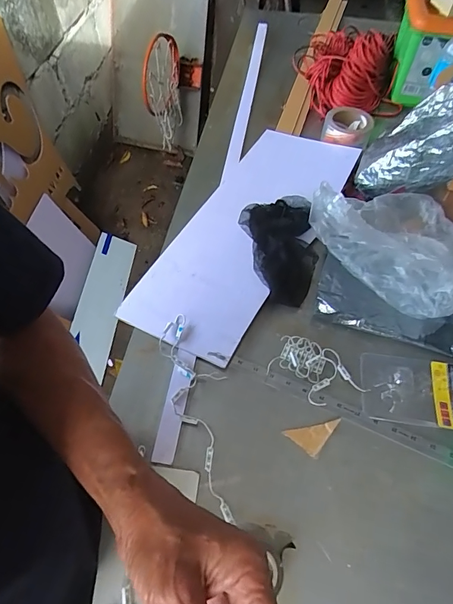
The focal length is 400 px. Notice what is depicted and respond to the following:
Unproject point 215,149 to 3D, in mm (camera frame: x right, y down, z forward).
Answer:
(-24, -332, 861)

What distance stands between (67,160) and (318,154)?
122.6 cm

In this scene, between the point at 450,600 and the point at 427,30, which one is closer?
the point at 450,600

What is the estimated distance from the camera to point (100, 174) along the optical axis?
6.231ft

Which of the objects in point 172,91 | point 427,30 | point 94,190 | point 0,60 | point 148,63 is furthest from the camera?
point 94,190

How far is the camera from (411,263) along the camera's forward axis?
628mm

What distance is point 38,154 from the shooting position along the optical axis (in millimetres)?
1420

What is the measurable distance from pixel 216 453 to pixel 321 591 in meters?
0.190

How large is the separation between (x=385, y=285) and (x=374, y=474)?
27.9 centimetres

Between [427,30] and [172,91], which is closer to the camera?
[427,30]

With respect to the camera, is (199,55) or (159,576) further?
(199,55)

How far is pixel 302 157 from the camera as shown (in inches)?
34.18

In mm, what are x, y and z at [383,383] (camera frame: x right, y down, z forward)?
(221, 115, 555)

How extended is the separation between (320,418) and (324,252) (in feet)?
0.968

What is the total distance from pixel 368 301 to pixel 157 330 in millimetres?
333

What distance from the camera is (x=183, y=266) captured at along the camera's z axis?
0.678m

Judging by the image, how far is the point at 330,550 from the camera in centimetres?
46.2

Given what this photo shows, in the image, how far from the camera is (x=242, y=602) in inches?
8.71

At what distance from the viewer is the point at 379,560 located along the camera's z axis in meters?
0.458

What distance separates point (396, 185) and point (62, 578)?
753 millimetres

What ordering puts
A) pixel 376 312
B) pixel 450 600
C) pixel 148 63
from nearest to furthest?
pixel 450 600 → pixel 376 312 → pixel 148 63

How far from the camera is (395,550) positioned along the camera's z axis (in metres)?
0.463

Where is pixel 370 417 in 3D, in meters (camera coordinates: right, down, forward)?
(0.197, 0.157, 0.541)
